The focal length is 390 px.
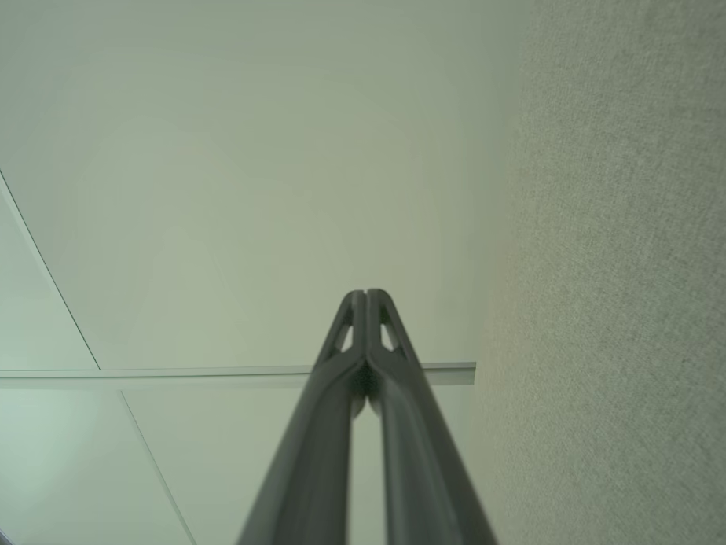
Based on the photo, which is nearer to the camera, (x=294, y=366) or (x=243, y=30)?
(x=243, y=30)

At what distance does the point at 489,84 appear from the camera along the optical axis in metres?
0.603

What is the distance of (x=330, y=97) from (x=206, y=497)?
3.747ft

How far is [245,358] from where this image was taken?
88.9cm

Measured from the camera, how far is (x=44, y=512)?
1.165 metres

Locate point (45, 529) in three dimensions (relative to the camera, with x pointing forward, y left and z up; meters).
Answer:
(1.201, 1.038, -0.842)

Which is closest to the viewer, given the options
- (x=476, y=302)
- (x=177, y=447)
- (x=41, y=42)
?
(x=41, y=42)

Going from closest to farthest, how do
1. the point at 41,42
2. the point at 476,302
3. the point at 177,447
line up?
the point at 41,42 → the point at 476,302 → the point at 177,447

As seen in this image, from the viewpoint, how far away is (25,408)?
3.100ft

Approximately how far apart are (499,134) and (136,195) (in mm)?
641

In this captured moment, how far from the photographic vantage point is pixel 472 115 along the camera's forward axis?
0.627 m

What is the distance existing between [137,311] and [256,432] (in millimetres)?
433

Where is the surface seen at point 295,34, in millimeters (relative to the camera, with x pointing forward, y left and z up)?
(564, 99, 353)

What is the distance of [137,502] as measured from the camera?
113.5 centimetres

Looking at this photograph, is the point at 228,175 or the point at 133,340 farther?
the point at 133,340

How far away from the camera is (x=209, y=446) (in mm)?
1023

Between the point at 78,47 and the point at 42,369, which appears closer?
the point at 78,47

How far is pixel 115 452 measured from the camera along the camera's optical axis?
102.5 centimetres

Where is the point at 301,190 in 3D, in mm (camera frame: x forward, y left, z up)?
(689, 109, 146)

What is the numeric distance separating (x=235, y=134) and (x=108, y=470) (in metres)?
1.029

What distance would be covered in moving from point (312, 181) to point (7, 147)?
52.9 centimetres

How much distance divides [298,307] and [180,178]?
337mm

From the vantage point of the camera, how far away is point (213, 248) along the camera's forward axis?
740 millimetres
